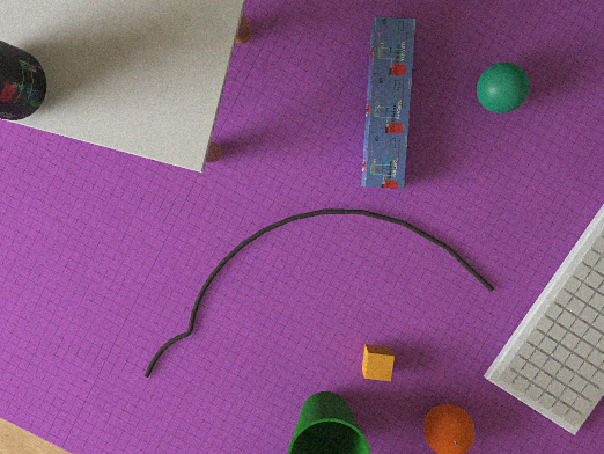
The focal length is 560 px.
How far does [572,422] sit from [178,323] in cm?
49.4

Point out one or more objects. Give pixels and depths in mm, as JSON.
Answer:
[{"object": "cup", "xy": [329, 448], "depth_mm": 678}, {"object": "ball", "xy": [503, 87], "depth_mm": 605}, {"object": "box", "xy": [388, 102], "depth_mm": 622}]

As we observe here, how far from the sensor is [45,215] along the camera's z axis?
0.68 meters

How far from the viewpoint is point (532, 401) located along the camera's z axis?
682 millimetres

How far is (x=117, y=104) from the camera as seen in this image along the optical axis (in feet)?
1.64

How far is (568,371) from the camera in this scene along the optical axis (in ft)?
2.21

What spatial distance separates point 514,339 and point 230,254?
357mm

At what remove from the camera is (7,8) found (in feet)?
1.61

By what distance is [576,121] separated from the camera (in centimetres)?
66.2

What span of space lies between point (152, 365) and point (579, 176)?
567mm

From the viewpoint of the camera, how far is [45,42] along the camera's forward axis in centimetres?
49.4

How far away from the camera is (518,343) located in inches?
26.57

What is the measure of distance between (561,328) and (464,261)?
0.456 feet

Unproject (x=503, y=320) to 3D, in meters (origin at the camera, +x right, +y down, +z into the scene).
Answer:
(0.247, 0.114, 0.687)

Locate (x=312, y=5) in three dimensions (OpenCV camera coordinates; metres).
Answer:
(0.013, -0.260, 0.650)
